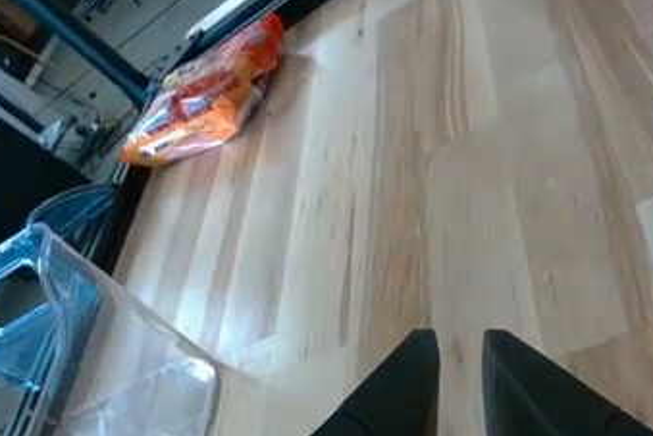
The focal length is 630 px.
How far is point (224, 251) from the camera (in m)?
0.388
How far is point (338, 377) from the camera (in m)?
0.267
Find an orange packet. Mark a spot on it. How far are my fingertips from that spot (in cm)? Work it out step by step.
Where the fingertips would meet: pixel (466, 361), depth ≈ 11.0 cm
Orange packet: pixel (205, 93), depth ≈ 46.9 cm
Ahead = object depth − fingertip depth = 46.9 − 11.0 = 35.9 cm
Right of the fingertips ≈ -16.4 cm
Down from the fingertips ≈ -13.9 cm
Distance = √(ahead² + right² + down²) = √(35.9² + (-16.4)² + (-13.9)²) = 41.8 cm
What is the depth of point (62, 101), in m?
4.418
